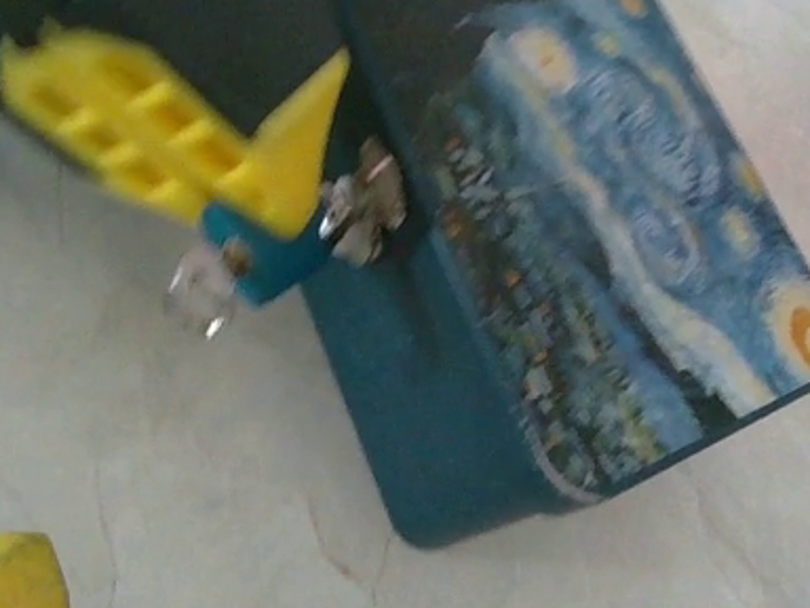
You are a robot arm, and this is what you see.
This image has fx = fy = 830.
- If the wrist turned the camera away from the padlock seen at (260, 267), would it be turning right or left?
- right
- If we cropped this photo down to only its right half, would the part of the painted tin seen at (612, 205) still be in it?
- yes
